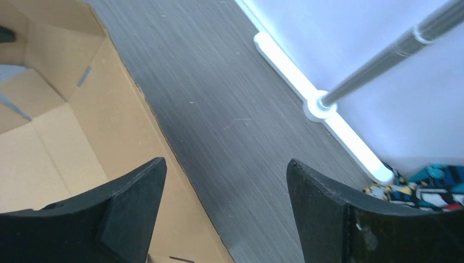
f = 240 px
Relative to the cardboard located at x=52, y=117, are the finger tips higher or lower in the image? The finger tips are lower in the image.
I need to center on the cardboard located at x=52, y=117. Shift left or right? From what I can see, left.
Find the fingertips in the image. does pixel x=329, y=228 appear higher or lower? Pixel x=329, y=228 is lower in the image.
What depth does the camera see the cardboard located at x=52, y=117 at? Looks like 0.34 m.
